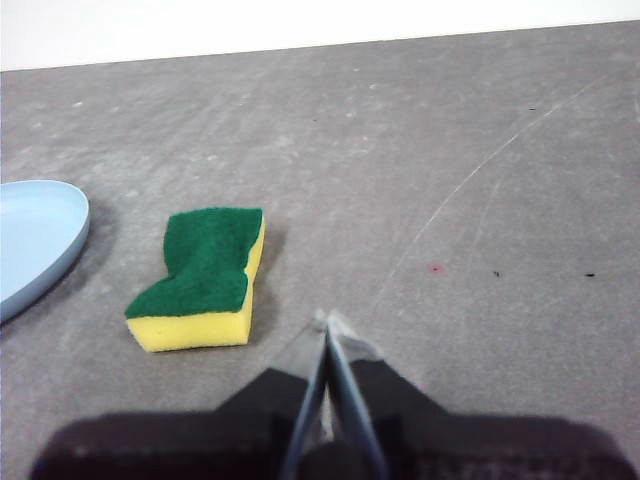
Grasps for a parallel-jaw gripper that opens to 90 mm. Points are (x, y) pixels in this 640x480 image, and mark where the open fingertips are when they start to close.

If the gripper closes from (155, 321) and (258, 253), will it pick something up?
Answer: No

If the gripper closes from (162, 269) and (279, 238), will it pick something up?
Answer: Yes

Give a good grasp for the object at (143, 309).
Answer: [[125, 347], [266, 294]]

